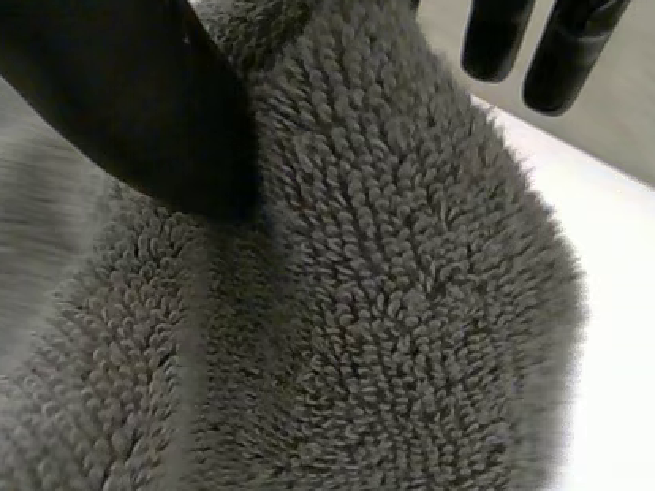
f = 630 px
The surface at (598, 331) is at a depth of 39 cm.
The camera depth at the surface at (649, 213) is 54 cm.
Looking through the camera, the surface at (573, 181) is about 55 cm away.
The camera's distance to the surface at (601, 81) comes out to 60 cm.
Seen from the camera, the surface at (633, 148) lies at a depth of 60 cm.
